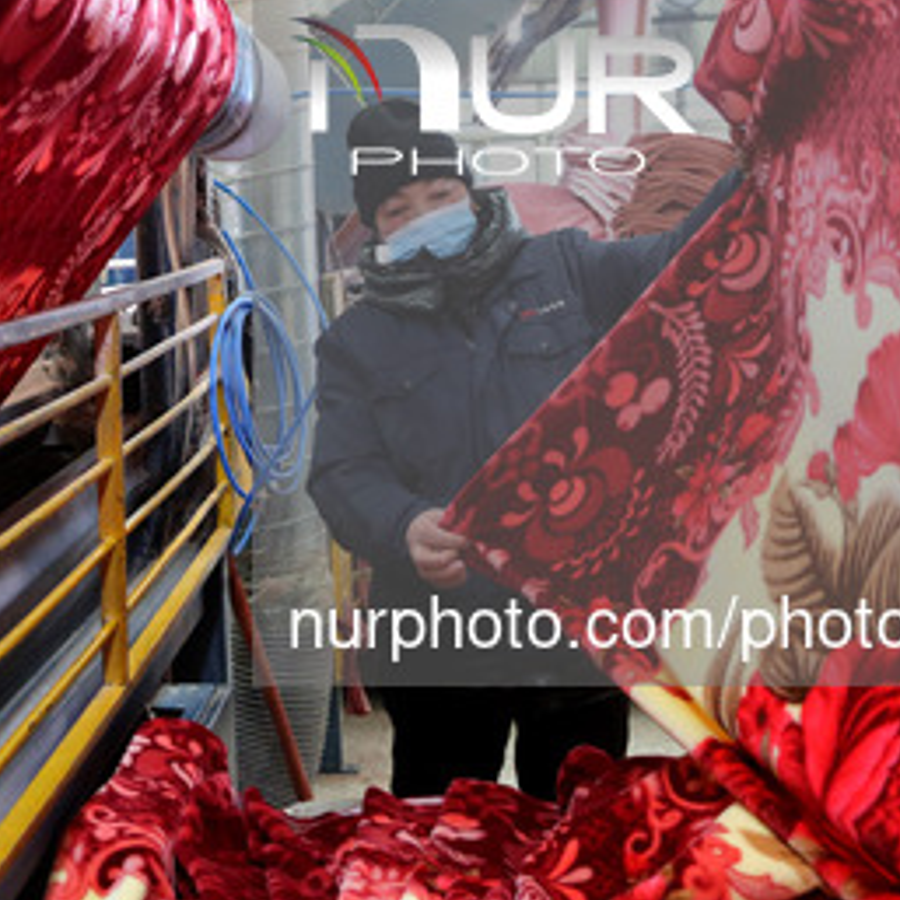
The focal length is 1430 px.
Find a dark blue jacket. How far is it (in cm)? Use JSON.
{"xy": [460, 390], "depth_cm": 223.3}
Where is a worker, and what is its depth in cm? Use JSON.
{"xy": [435, 435], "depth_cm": 227.8}
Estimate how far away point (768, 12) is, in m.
1.477
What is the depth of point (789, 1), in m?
1.448
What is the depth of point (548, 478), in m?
1.825
